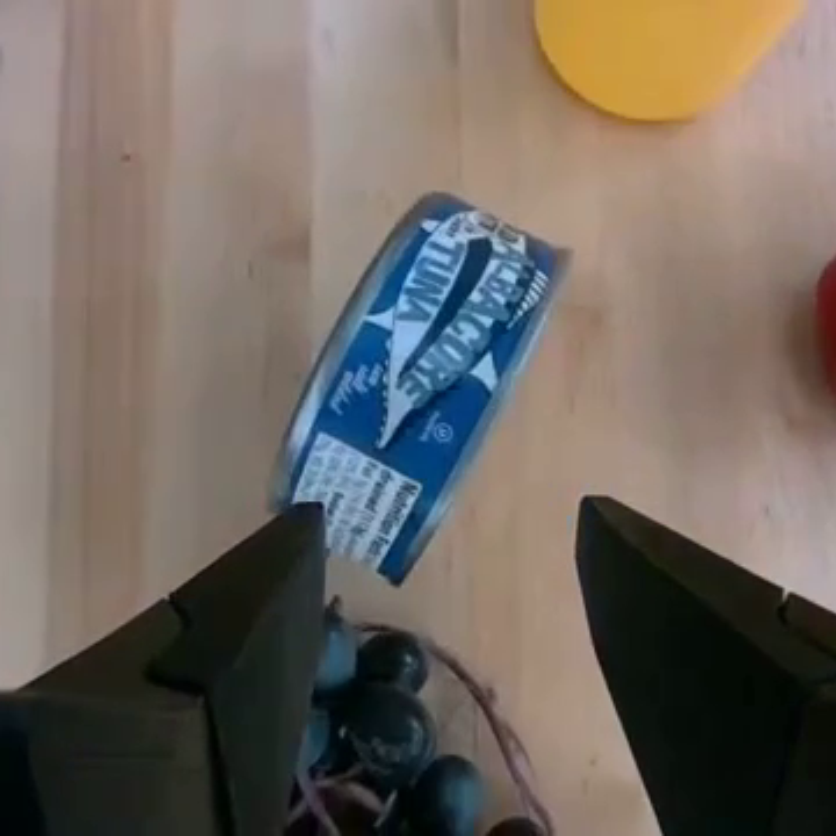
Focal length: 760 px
The blue-labelled can has a depth from the camera of 0.136 m.
The sideways and vertical offset from the gripper's axis to the blue-labelled can is 0.007 m left and 0.013 m up.
